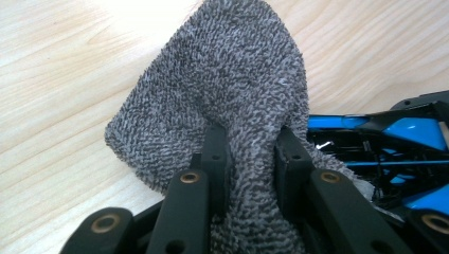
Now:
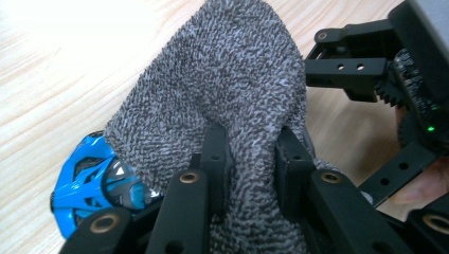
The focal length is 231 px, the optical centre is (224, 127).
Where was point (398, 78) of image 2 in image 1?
moved
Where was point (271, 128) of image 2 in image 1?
moved
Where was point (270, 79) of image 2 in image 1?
moved
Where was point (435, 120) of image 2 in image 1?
moved
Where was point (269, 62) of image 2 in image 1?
moved
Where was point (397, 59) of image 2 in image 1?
out of view
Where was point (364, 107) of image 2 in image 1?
out of view
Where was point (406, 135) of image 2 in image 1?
moved
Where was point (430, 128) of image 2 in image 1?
moved
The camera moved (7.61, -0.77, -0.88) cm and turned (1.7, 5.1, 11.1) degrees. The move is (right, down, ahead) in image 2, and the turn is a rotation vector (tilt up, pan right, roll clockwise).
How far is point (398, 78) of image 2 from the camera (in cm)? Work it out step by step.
Match in image 1: it moved, so can't triangulate
Depth ≈ 11.0 cm
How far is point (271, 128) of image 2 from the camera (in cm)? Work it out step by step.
Match in image 1: it moved, so can't triangulate
Depth ≈ 8.3 cm
